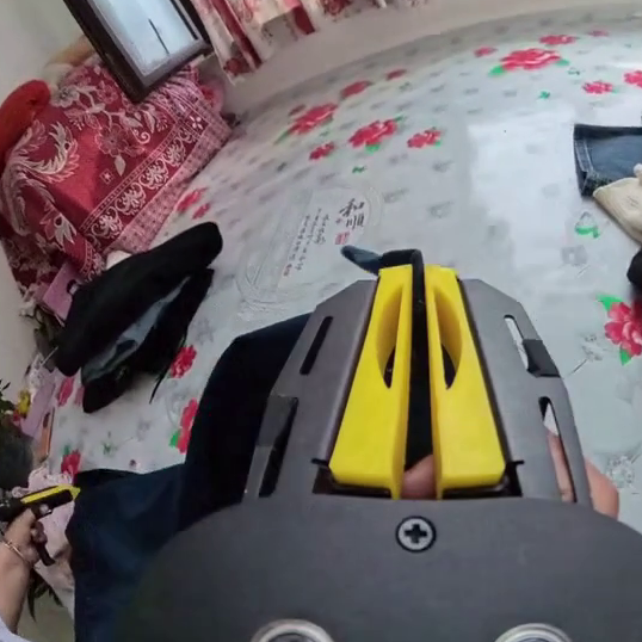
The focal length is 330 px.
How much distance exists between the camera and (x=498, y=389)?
68 millimetres

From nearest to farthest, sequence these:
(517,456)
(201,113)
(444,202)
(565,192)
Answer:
(517,456) → (565,192) → (444,202) → (201,113)

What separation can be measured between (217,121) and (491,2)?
1.285 metres

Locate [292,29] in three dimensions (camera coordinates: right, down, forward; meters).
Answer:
(-0.188, -1.147, 1.039)

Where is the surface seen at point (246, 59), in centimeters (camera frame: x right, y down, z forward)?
(-39.0, -109.1, 117.1)

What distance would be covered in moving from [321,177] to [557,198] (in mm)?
566

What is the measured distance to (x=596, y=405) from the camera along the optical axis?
276 millimetres

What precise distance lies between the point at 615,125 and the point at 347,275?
626 millimetres

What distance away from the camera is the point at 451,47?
90.9 centimetres

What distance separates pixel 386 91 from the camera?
922mm

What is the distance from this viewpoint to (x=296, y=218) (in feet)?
2.471

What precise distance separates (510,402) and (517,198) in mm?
534

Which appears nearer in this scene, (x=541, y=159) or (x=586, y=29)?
(x=541, y=159)

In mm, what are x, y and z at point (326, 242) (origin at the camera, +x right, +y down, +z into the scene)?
(8, -153, 651)

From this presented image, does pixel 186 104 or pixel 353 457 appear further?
pixel 186 104

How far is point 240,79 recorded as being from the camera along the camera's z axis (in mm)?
1267

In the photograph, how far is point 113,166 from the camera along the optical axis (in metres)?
1.069

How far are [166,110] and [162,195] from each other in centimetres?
38.1

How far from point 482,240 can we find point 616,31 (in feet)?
3.705

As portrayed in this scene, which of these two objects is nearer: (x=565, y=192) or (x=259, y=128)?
(x=565, y=192)

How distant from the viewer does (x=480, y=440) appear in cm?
6.2

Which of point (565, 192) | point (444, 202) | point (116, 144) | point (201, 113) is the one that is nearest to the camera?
point (565, 192)

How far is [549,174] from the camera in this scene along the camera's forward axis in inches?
17.60
